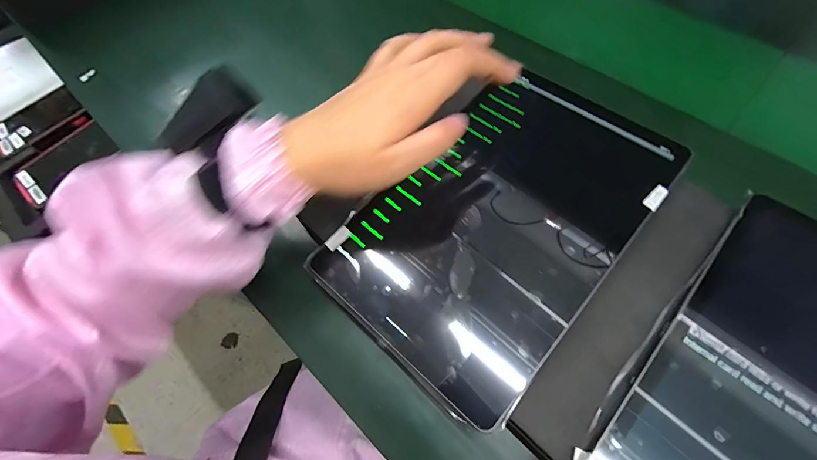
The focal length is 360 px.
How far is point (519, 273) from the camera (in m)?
0.264
